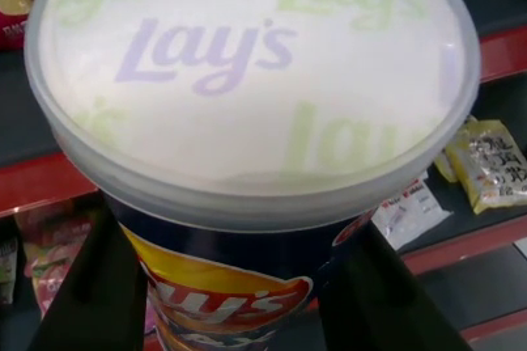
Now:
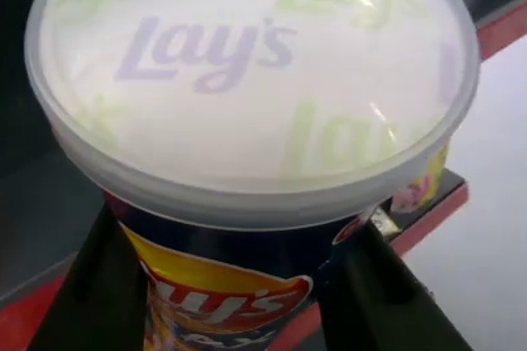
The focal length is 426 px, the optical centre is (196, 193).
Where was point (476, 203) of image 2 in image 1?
out of view
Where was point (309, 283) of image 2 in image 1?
on the gripper
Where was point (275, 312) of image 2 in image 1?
on the gripper
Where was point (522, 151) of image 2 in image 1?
out of view
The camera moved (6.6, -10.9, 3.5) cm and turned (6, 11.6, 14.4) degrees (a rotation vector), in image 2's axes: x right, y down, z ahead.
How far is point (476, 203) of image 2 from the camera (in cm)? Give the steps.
Same point in image 1: out of view, so can't triangulate
Depth by eye ≈ 144.0 cm
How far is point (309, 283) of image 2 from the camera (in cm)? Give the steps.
Same point in image 1: it moves with the camera, so can't triangulate
Depth by eye ≈ 7.8 cm
